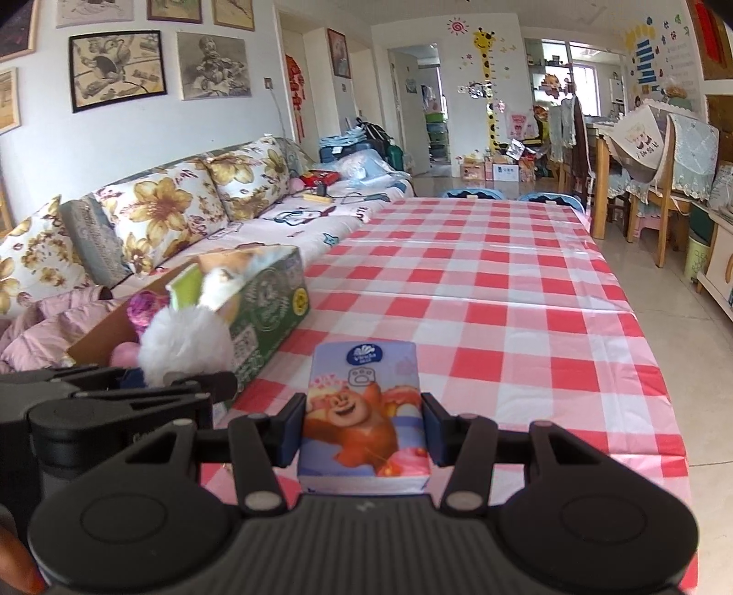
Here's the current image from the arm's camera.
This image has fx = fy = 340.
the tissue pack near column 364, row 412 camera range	11.6 cm
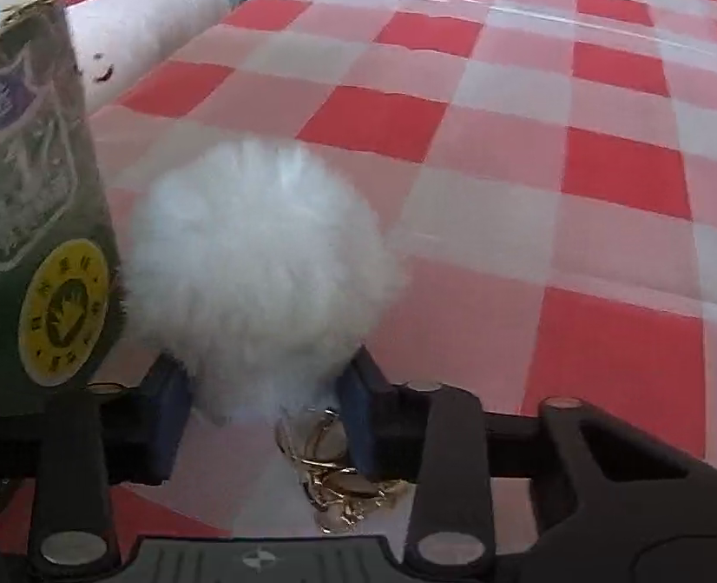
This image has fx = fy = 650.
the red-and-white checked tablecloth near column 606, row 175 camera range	23.1 cm
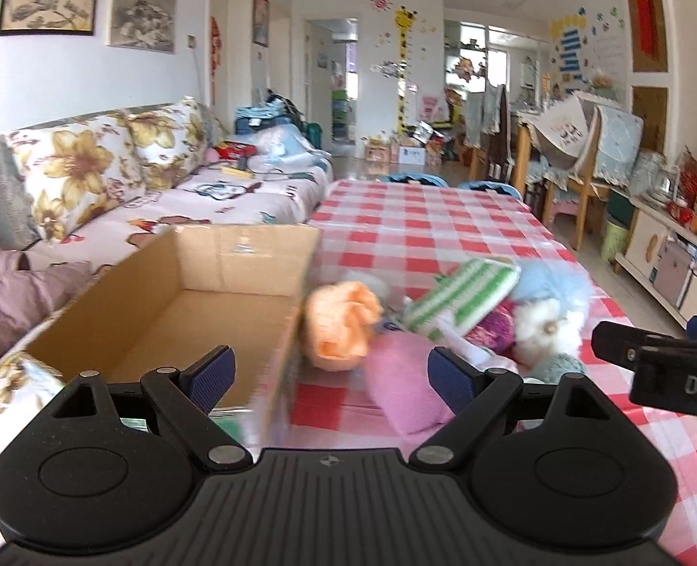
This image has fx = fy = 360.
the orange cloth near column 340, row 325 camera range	27.9 cm
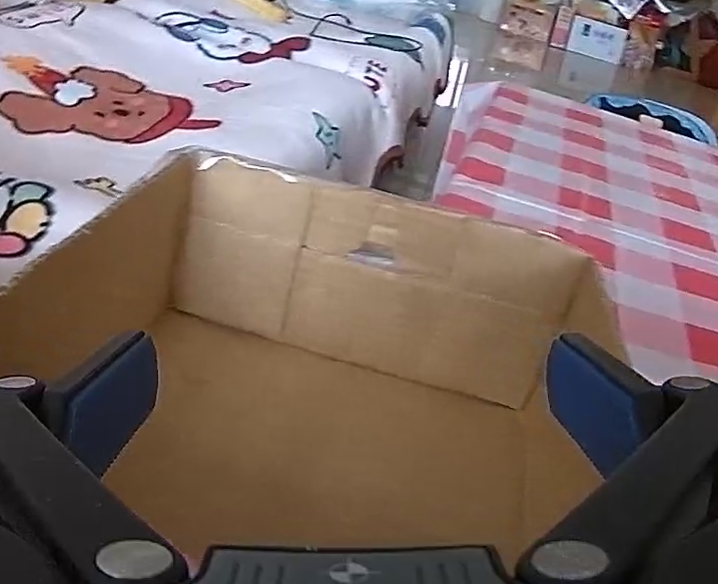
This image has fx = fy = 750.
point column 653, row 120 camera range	100.1 cm
